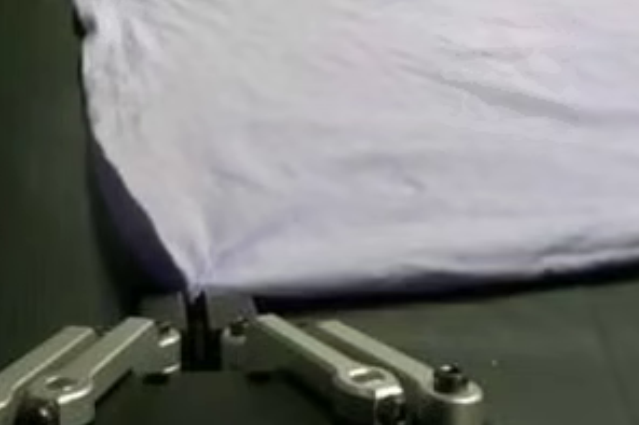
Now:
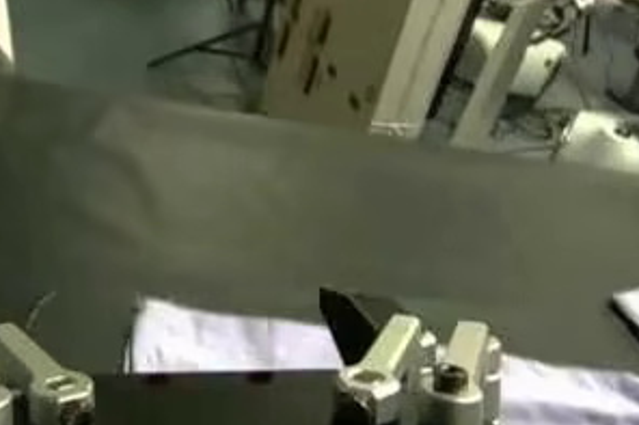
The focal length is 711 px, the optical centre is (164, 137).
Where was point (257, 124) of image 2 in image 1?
out of view
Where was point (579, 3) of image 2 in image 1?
out of view
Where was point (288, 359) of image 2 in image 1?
[170, 6]
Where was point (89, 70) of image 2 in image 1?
out of view
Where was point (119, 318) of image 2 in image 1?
out of view
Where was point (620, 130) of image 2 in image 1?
out of view
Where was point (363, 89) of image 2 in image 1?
out of view
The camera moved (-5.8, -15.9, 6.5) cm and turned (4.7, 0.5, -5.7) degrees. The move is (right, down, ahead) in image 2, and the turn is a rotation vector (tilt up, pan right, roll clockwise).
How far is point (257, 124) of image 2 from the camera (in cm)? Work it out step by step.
Same point in image 1: out of view, so can't triangulate
Depth by eye ≈ 57.5 cm
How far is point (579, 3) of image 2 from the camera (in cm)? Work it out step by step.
Same point in image 1: out of view, so can't triangulate
Depth by eye ≈ 207.3 cm
